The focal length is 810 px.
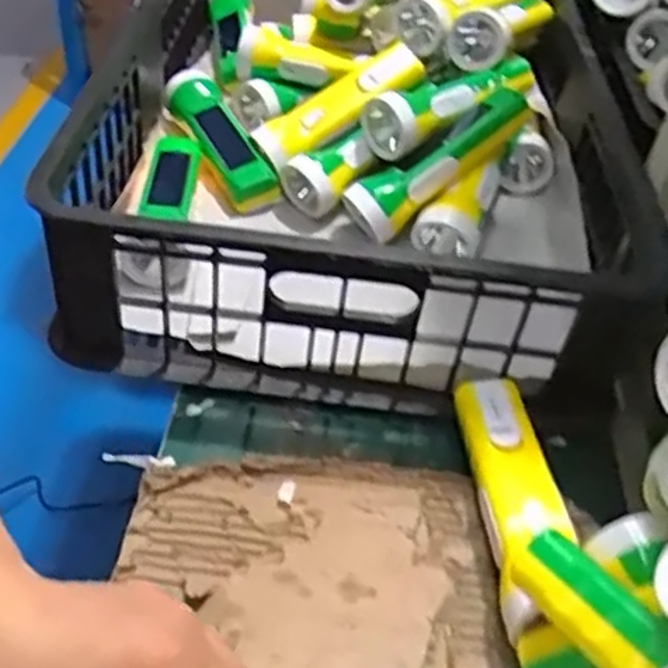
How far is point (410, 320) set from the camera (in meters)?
0.511

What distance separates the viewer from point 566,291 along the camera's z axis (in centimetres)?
48.1

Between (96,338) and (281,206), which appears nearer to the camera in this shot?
(96,338)

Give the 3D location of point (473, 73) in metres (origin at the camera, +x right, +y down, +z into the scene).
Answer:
(0.122, -0.227, 0.700)

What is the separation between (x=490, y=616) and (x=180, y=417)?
224mm

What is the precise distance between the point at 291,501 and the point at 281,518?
12mm

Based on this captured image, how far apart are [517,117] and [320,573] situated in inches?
14.55

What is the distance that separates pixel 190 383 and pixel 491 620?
0.236 m

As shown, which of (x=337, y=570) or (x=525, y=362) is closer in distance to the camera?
(x=337, y=570)

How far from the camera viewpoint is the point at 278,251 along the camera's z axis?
0.475 m

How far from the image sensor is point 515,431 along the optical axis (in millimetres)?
501

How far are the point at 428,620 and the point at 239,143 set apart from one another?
42.4 centimetres

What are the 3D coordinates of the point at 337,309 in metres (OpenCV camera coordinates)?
(0.002, -0.015, 0.507)

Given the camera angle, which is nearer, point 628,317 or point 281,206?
point 628,317

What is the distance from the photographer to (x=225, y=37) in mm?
839

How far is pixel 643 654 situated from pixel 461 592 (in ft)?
0.455

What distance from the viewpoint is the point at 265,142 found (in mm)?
680

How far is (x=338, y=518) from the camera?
490mm

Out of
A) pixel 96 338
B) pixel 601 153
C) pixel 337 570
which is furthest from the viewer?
pixel 601 153

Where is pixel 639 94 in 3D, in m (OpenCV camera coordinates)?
(0.247, -0.194, 0.654)

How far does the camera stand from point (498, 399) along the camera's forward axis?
52.1 cm

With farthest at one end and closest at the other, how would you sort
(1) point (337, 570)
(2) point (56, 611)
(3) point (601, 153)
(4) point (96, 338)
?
(3) point (601, 153) → (4) point (96, 338) → (1) point (337, 570) → (2) point (56, 611)

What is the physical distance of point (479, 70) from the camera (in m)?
0.695
